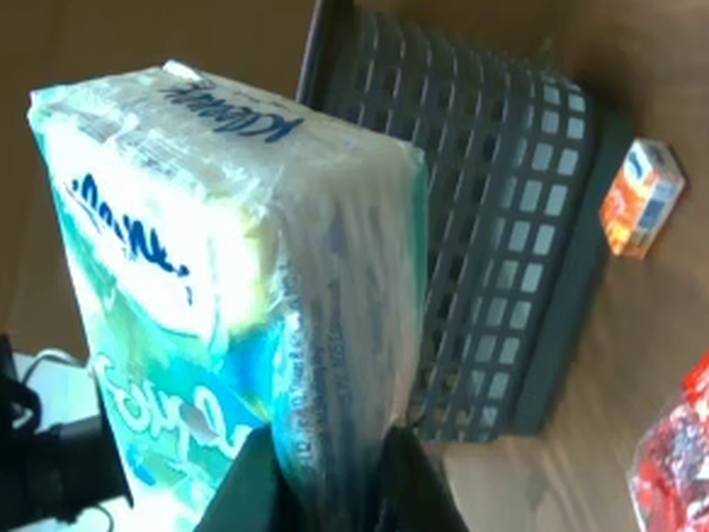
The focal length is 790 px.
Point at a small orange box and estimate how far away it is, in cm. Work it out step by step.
Pixel: (647, 185)
Edges: (614, 254), (667, 147)
Apparent span = √((667 − 614)² + (254 − 147)²) = 119 px
Actual span ≈ 8.7 cm
Depth = focal length × actual span / apparent span = 790 × 8.7 / 119 = 57.8 cm
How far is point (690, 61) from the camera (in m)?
0.579
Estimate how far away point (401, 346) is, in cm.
9.0
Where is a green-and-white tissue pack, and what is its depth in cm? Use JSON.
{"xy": [241, 210], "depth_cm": 8.1}
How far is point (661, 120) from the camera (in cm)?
60.5
